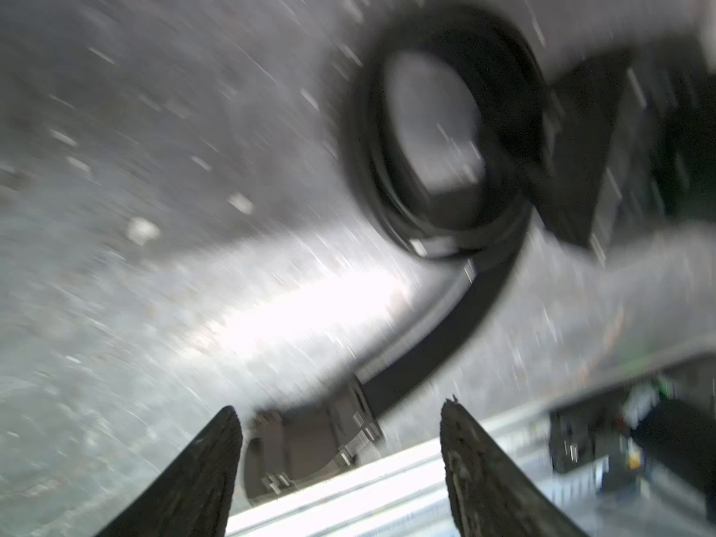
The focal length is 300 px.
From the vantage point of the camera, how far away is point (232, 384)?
7.30 inches

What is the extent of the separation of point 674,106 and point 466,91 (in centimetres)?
11.2

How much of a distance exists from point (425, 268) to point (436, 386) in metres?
0.09

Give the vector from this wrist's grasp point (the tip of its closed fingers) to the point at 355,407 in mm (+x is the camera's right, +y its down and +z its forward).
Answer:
(3, 35, 98)

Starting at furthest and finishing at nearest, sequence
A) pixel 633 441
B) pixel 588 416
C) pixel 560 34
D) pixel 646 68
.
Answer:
pixel 633 441 > pixel 588 416 > pixel 560 34 > pixel 646 68

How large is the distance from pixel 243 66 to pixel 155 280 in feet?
0.38

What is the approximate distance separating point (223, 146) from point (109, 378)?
13.8 centimetres

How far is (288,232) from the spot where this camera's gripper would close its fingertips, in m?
0.11

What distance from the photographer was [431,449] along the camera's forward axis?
24.8 centimetres

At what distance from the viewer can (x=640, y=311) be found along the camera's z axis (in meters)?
0.28

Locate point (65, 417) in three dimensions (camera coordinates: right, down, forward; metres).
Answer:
(-0.165, 0.079, 0.162)

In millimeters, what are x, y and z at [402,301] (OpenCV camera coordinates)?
(30, 20, 206)

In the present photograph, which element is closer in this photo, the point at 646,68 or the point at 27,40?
the point at 646,68

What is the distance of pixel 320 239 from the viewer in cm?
18.0

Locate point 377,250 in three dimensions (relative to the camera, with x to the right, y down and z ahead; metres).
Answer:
(0.012, -0.011, 0.192)

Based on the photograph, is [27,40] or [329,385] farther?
[329,385]

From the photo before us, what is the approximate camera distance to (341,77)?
0.529ft

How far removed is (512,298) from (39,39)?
0.30m

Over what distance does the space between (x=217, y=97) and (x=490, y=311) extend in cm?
20.0

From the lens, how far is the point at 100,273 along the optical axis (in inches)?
5.90

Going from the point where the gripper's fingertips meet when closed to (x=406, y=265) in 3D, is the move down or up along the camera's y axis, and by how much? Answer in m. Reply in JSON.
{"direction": "up", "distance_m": 0.050}

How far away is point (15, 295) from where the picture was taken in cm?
14.1

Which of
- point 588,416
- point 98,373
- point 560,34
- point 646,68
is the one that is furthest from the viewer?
point 588,416

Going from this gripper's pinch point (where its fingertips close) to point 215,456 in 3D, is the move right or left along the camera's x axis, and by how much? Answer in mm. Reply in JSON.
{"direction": "left", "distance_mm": 35}

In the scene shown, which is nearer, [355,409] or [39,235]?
[39,235]

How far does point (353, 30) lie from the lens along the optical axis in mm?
157

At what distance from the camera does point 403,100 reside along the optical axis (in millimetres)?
174
